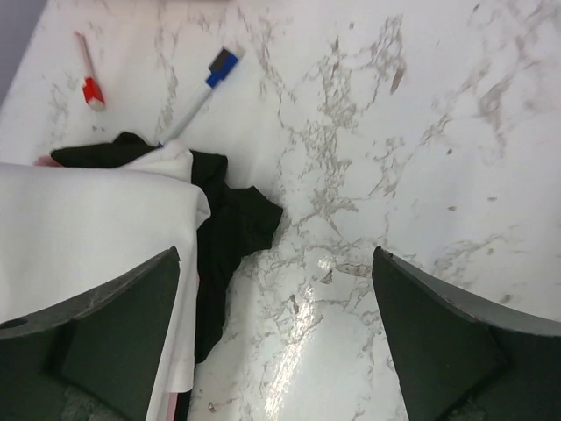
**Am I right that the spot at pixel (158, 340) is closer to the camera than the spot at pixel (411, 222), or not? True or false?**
true

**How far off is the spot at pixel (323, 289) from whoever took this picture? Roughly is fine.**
Roughly 235 mm.

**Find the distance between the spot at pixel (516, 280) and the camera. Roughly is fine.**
That's 195 mm.

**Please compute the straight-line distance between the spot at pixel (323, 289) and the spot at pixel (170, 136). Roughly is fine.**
About 189 mm.

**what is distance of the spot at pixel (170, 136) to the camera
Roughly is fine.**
It's about 304 mm away.

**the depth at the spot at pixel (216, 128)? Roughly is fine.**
293 mm from the camera.

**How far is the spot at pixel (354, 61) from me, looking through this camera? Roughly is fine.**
257 mm, roughly.

